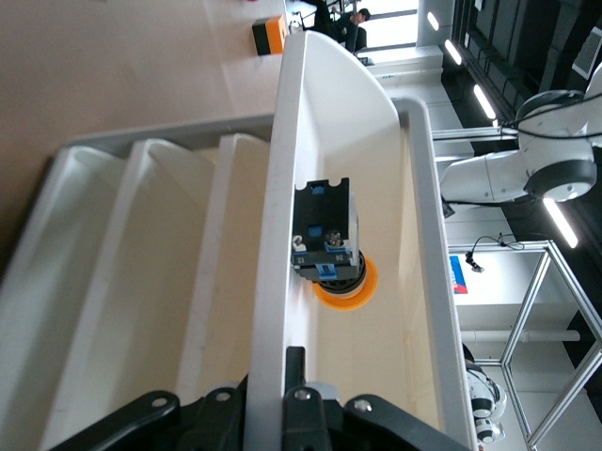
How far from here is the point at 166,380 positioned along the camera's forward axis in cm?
27.2

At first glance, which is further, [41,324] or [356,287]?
[41,324]

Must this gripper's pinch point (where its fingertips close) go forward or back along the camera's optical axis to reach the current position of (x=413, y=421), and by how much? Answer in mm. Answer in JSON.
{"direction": "back", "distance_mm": 63}

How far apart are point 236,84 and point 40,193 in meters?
0.55

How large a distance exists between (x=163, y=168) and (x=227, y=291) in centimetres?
12.2

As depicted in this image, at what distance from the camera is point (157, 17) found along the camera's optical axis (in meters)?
0.46

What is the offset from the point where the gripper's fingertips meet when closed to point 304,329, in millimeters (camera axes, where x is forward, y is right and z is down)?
(51, 11, -3)

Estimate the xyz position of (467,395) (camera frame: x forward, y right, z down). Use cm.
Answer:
(16.4, 7.4, 7.5)

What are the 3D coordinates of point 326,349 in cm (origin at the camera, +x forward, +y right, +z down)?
(24.6, 1.5, 8.1)

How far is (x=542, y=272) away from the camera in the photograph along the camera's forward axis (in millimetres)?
1738

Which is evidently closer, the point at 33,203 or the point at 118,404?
the point at 118,404

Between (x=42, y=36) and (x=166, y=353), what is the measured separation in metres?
0.27

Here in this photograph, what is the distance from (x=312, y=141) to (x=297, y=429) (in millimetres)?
180

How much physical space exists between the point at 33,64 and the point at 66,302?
0.18 m

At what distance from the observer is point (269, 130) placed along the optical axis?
0.26 m

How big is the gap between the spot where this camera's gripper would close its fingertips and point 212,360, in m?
0.06

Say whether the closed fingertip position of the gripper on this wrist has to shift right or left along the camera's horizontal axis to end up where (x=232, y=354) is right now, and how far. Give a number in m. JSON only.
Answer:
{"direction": "left", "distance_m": 0.035}

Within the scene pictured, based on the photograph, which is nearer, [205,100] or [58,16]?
[58,16]

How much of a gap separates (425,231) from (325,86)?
104 millimetres

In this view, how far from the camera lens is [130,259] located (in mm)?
248

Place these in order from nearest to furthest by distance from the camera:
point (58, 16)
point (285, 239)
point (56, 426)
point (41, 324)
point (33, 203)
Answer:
point (285, 239), point (56, 426), point (41, 324), point (33, 203), point (58, 16)

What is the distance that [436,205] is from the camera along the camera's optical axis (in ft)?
0.68

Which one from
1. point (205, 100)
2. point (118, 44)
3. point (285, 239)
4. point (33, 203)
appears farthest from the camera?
point (205, 100)

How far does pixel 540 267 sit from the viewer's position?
1.72 meters

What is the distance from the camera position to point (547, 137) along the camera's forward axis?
0.55m

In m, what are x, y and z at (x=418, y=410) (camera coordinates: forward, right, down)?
(0.205, 0.065, 0.102)

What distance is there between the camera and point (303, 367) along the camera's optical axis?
0.15 m
